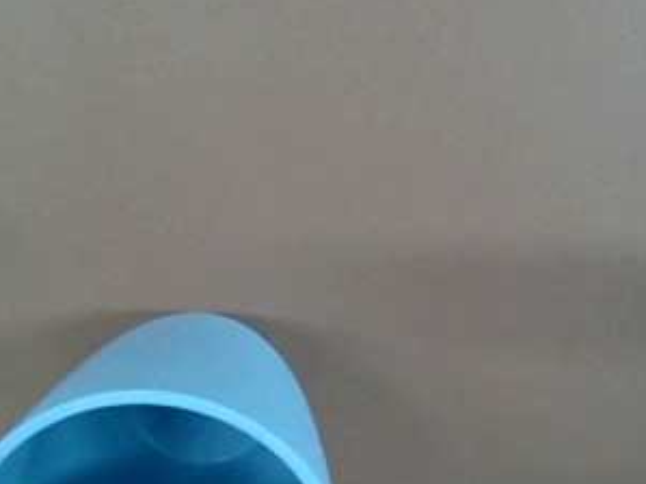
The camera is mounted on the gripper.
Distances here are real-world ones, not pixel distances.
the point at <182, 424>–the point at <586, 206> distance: 14.2 centimeters.
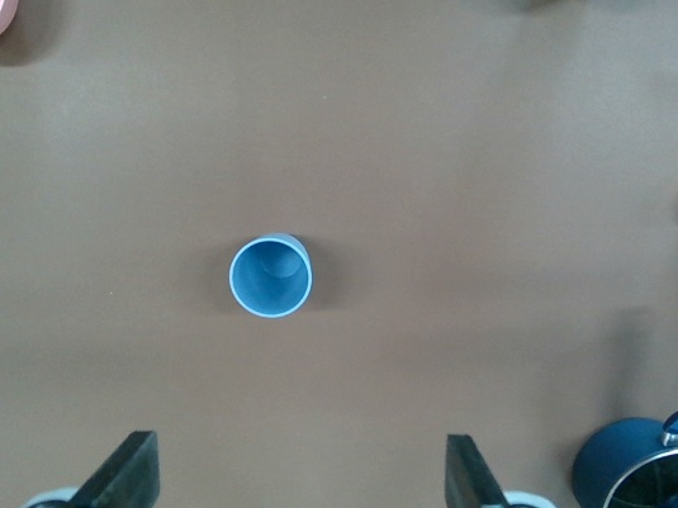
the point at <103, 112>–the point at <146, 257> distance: 16.6 centimeters.
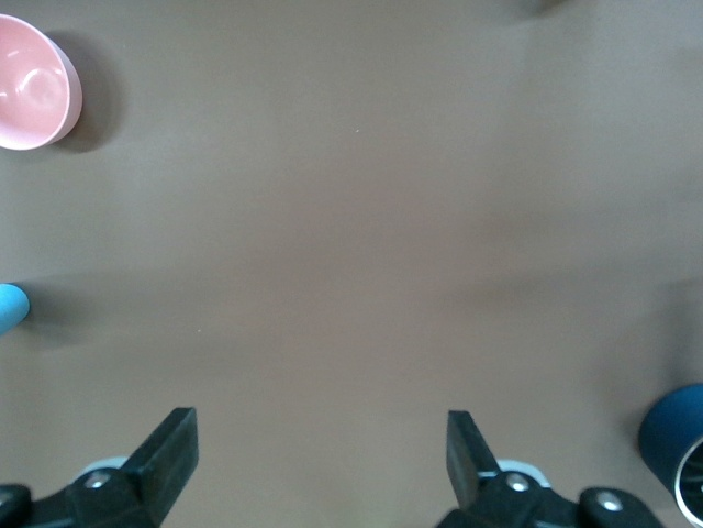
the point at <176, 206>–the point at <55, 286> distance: 20.9 centimeters.
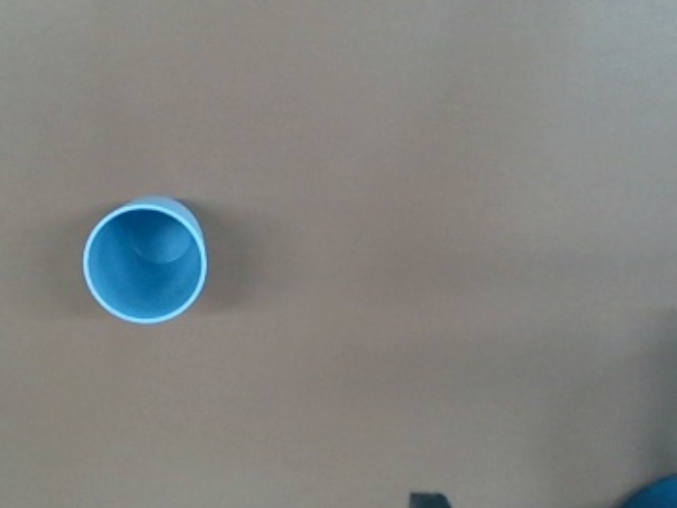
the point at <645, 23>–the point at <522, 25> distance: 9.3 centimeters.
